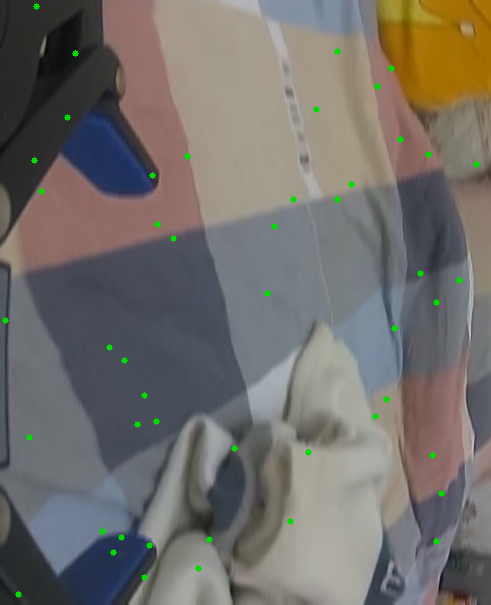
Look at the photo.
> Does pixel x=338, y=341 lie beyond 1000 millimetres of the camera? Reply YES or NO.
NO.
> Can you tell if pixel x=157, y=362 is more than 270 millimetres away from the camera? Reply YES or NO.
YES.
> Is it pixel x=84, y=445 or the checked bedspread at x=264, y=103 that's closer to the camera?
Pixel x=84, y=445.
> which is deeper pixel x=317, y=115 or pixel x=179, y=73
Pixel x=317, y=115.
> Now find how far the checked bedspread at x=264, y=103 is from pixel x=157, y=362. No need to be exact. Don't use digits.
Three hundred forty-seven millimetres.
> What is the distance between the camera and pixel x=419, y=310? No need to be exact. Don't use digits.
Nine hundred eleven millimetres.
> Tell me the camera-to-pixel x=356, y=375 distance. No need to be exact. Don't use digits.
Seven hundred forty-four millimetres.
